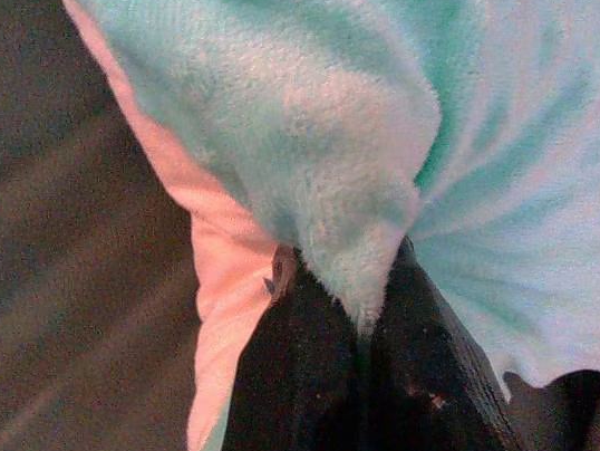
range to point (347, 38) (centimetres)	6.1
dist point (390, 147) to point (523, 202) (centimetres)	6.3
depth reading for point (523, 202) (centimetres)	10.8
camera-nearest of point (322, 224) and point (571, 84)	point (322, 224)
